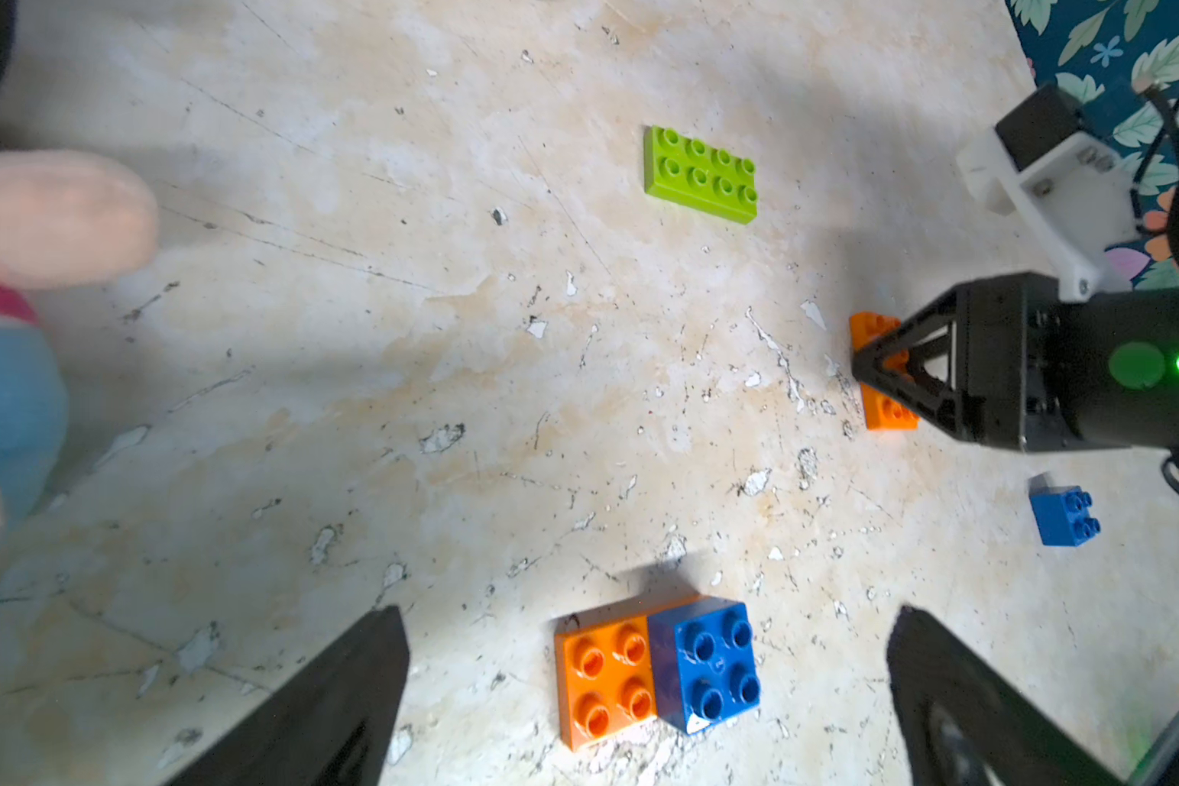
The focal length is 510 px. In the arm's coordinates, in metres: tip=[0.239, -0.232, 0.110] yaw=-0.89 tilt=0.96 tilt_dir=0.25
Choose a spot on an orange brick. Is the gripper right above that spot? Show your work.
Orange brick: at (607, 680)
Going straight down, the gripper lands at: (509, 601)
Gap right in the image: about 0.033 m
Gap up in the image: about -0.024 m
Image right, in the arm's axes = (cos(yaw), sin(yaw)) = (cos(-0.89), sin(-0.89)) = (0.629, -0.777)
Image up, in the arm's axes = (-sin(yaw), cos(yaw)) = (0.777, 0.629)
Move = gap right * image right + gap up * image up = 0.033 * (0.629, -0.777) + (-0.024) * (0.777, 0.629) = (0.002, -0.041) m
New position = tip + move = (0.239, -0.232) + (0.002, -0.041) = (0.241, -0.273) m
Length of the move = sqrt(0.002^2 + (-0.041)^2) = 0.041 m
Lined up (within 0.02 m)? 0.041 >= 0.02, so no
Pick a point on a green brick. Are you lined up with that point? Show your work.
Green brick: at (693, 175)
Going straight down, the gripper lands at: (509, 601)
Gap right in the image: about 0.067 m
Gap up in the image: about 0.176 m
Image right, in the arm's axes = (cos(yaw), sin(yaw)) = (cos(-0.89), sin(-0.89)) = (0.629, -0.777)
Image up, in the arm's axes = (-sin(yaw), cos(yaw)) = (0.777, 0.629)
Move = gap right * image right + gap up * image up = 0.067 * (0.629, -0.777) + 0.176 * (0.777, 0.629) = (0.179, 0.059) m
New position = tip + move = (0.239, -0.232) + (0.179, 0.059) = (0.418, -0.173) m
Length of the move = sqrt(0.179^2 + 0.059^2) = 0.188 m
Lined up (within 0.02 m)? 0.188 >= 0.02, so no
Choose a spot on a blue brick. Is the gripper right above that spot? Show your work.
Blue brick: at (704, 664)
Going straight down, the gripper lands at: (509, 601)
Gap right in the image: about 0.060 m
Gap up in the image: about -0.020 m
Image right, in the arm's axes = (cos(yaw), sin(yaw)) = (cos(-0.89), sin(-0.89)) = (0.629, -0.777)
Image up, in the arm's axes = (-sin(yaw), cos(yaw)) = (0.777, 0.629)
Move = gap right * image right + gap up * image up = 0.060 * (0.629, -0.777) + (-0.020) * (0.777, 0.629) = (0.022, -0.059) m
New position = tip + move = (0.239, -0.232) + (0.022, -0.059) = (0.261, -0.291) m
Length of the move = sqrt(0.022^2 + (-0.059)^2) = 0.063 m
Lined up (within 0.02 m)? 0.063 >= 0.02, so no
